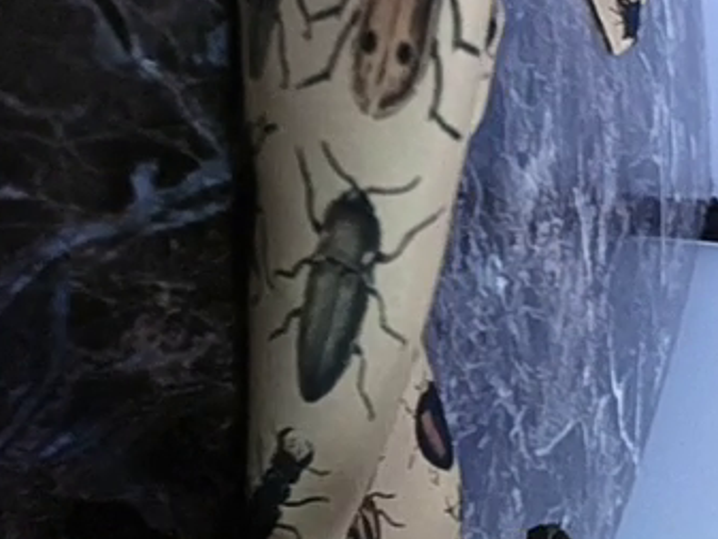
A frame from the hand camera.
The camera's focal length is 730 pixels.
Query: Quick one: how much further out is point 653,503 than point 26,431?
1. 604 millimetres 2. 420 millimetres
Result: 2. 420 millimetres
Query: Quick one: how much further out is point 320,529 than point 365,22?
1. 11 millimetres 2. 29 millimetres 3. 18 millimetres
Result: 2. 29 millimetres
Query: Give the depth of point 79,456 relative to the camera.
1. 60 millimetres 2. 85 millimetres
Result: 2. 85 millimetres
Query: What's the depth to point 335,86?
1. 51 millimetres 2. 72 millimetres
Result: 2. 72 millimetres
